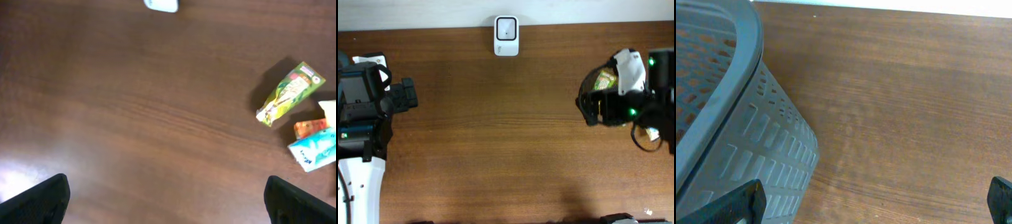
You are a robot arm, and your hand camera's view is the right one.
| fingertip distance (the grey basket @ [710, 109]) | 4.7 inches |
